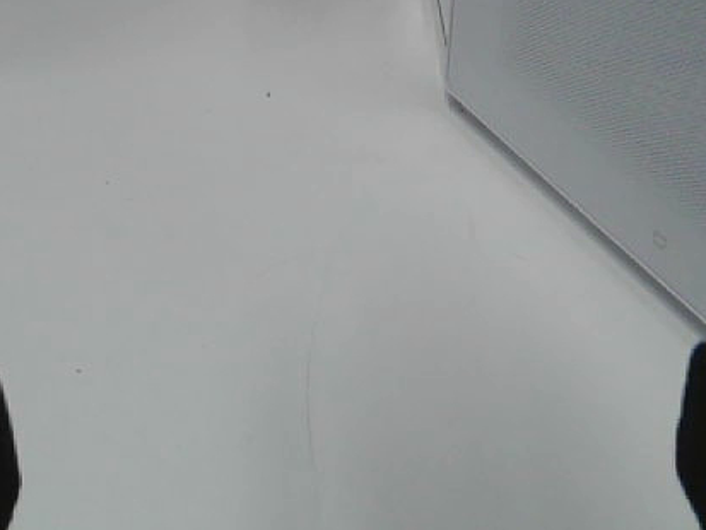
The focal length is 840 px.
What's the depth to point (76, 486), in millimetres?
385
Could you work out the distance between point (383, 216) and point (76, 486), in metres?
0.216
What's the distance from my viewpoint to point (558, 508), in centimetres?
37.1
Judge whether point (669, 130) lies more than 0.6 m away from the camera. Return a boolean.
False
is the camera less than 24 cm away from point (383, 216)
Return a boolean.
False
